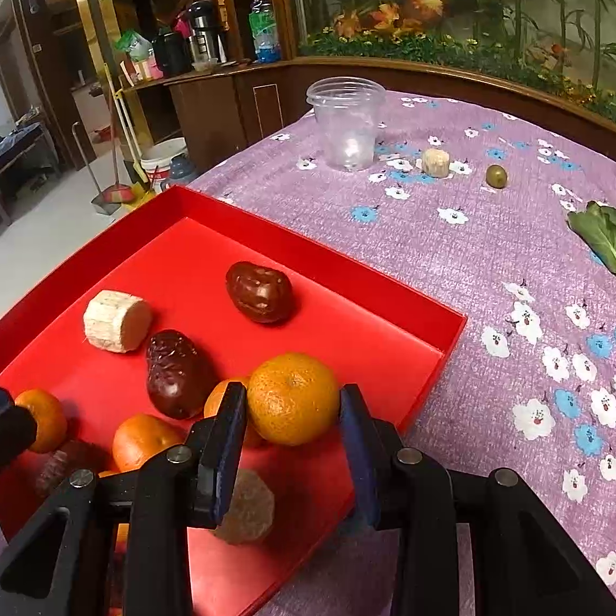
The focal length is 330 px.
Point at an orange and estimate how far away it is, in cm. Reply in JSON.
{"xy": [293, 392], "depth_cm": 11.0}
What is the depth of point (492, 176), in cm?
26.7
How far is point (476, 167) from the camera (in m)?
0.299
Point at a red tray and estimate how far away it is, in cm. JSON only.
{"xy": [376, 331], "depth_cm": 17.9}
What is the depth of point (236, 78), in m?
1.113
